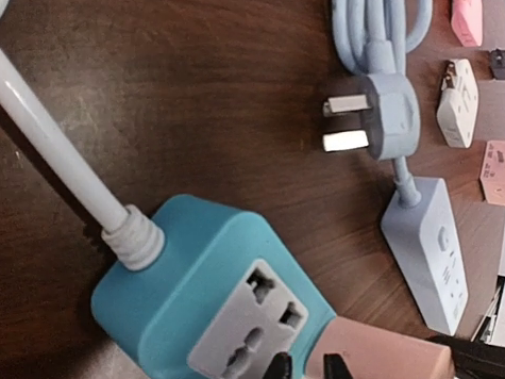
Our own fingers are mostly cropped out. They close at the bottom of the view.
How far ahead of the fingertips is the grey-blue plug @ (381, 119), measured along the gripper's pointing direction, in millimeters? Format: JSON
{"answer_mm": 67}
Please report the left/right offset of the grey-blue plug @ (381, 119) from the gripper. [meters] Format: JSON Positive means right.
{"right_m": 0.027}
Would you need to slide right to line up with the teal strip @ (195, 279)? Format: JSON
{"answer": false}
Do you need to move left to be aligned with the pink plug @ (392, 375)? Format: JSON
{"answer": false}
